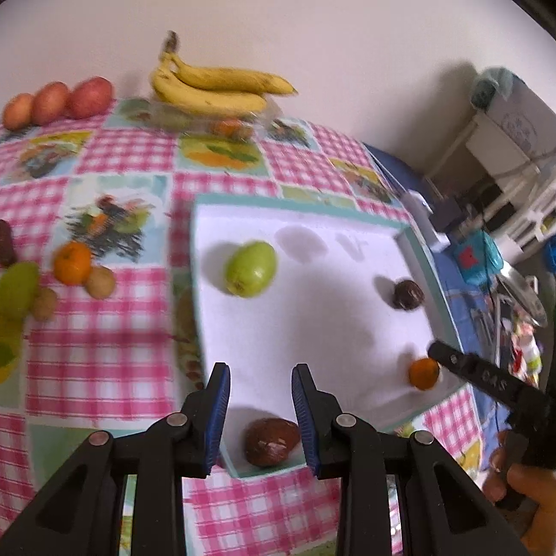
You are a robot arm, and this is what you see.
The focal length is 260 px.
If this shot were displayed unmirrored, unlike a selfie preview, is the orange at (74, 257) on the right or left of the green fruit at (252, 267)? Left.
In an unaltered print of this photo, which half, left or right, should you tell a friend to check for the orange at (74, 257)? Left.
